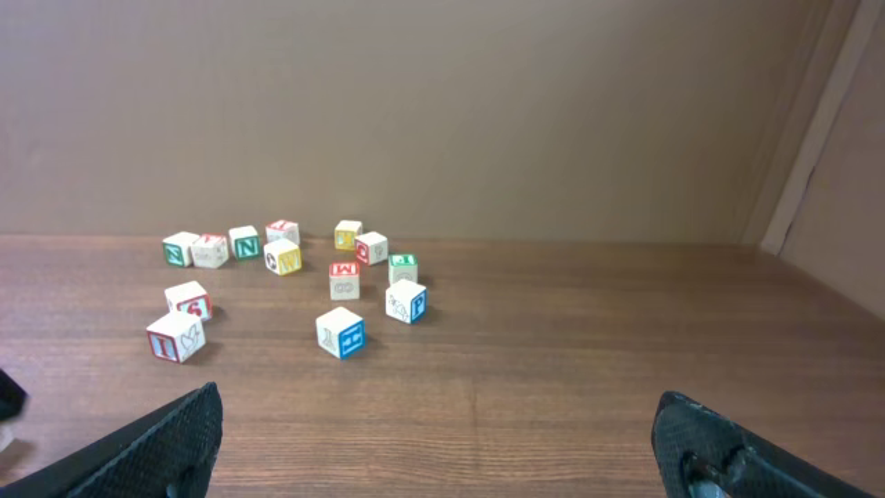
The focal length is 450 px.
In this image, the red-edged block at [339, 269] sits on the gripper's left.
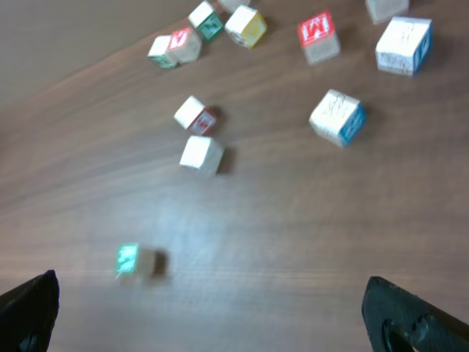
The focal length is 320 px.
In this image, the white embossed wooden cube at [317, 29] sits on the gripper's right.
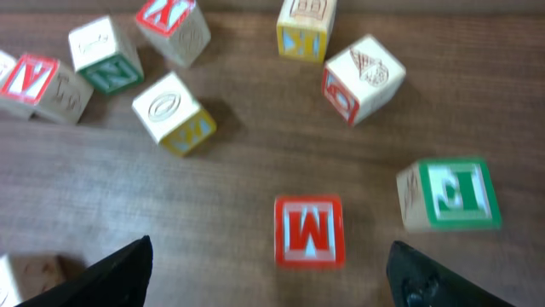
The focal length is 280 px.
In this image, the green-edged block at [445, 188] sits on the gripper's right.
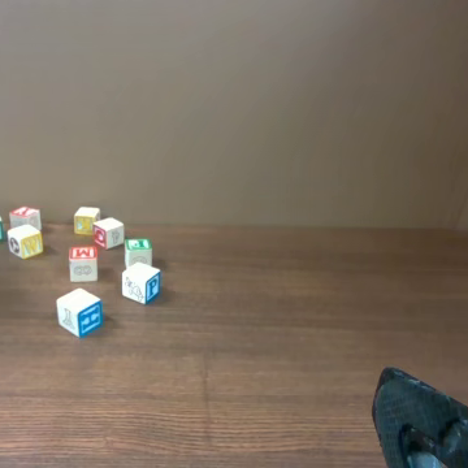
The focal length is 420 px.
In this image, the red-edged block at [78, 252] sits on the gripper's left.
